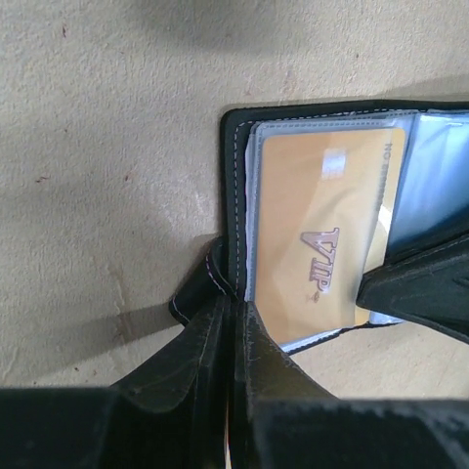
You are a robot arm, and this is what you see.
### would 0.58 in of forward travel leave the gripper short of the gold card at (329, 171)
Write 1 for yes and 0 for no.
1

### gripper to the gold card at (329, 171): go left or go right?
Right

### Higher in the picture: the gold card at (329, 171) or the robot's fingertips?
The gold card at (329, 171)

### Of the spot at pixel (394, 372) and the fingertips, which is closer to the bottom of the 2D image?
The spot at pixel (394, 372)

